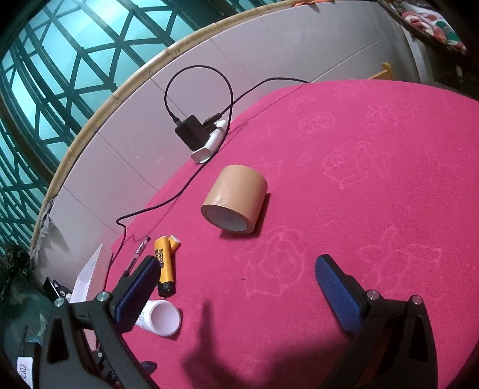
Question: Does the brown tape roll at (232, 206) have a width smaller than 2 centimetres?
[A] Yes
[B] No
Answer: [B]

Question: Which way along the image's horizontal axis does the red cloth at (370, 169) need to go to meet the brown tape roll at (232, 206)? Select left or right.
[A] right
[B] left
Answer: [B]

